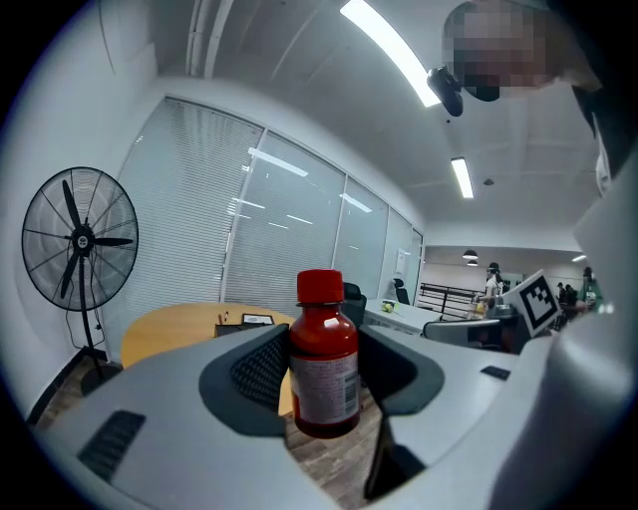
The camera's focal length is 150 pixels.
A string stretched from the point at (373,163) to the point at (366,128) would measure 0.57 m.
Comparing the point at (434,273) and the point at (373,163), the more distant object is the point at (434,273).
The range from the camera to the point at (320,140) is 1.56 m.
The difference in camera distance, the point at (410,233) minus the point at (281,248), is 1.71 m.
